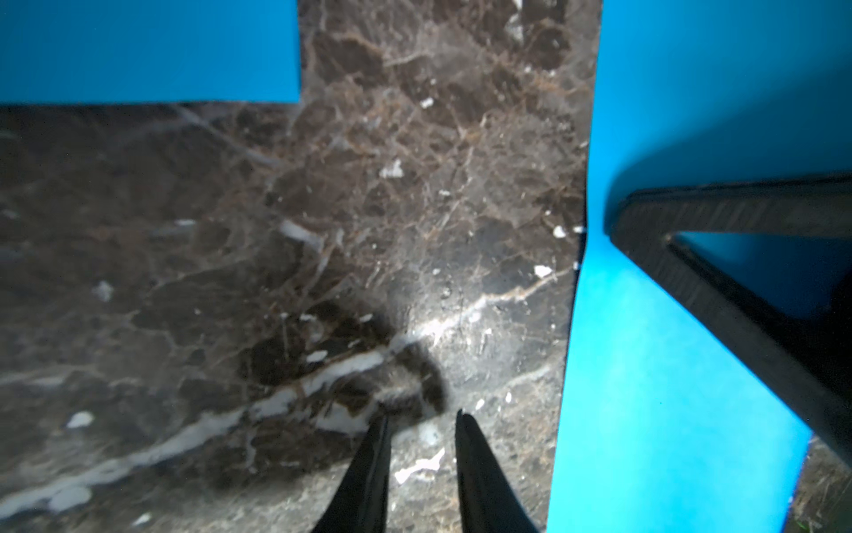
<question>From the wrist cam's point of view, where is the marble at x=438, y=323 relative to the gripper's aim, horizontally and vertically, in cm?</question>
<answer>0.6 centimeters right, 2.8 centimeters up.</answer>
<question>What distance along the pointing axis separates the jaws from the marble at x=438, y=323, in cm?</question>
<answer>1.4 centimeters.</answer>
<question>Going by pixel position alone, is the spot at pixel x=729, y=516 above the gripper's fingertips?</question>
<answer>No.</answer>
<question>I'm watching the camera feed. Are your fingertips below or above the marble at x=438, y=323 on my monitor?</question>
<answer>Below.</answer>
